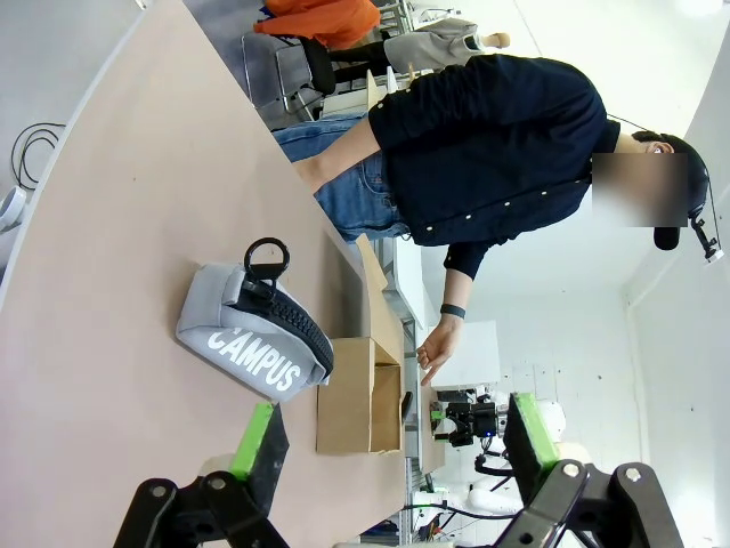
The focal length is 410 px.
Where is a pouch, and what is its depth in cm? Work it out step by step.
Position in the image: (252, 344)
Endpoints: (198, 355), (302, 307)
Apparent size = sqrt((302 - 198)^2 + (355 - 307)^2) = 115 px
Real size ≈ 10.8 cm
Distance = focal length * real size / apparent size = 410 * 10.8 / 115 = 38.5 cm
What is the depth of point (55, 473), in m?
0.195
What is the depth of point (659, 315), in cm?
258.1
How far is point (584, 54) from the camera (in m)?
1.869
